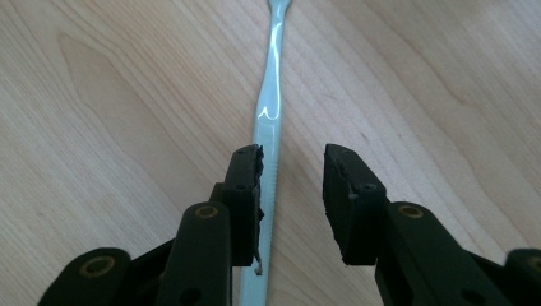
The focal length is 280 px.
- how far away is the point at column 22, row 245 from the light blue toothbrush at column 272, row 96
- About 14.0 centimetres.
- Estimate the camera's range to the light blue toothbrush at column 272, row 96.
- About 13.2 centimetres.
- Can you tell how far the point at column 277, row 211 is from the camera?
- About 13.6 centimetres.
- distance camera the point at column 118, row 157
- About 13.2 centimetres.
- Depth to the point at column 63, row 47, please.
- About 13.1 centimetres.
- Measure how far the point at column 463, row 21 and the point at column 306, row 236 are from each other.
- About 12.9 centimetres.
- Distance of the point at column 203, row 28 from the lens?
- About 13.2 centimetres.
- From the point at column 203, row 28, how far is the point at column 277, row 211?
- About 9.5 centimetres.
